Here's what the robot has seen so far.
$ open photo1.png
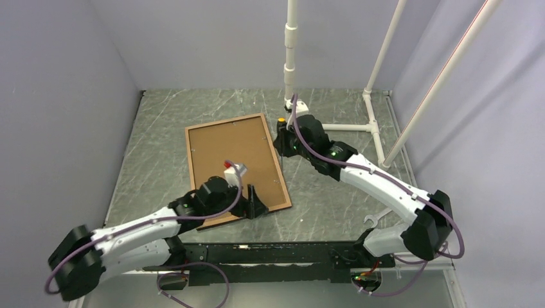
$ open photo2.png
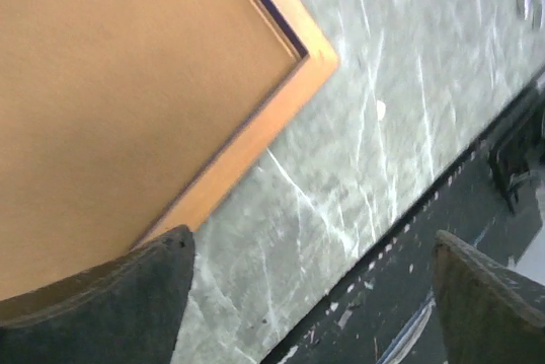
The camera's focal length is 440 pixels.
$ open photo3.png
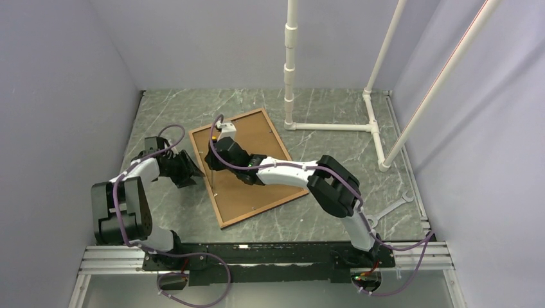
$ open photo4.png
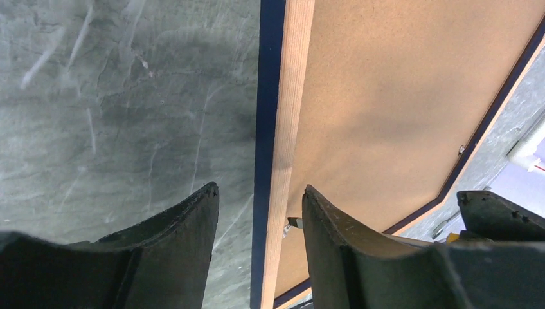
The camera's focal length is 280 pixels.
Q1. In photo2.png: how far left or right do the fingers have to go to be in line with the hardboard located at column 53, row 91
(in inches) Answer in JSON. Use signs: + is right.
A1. {"right_in": -4.0}

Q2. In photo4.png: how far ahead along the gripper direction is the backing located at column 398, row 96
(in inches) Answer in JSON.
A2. {"answer_in": 3.3}

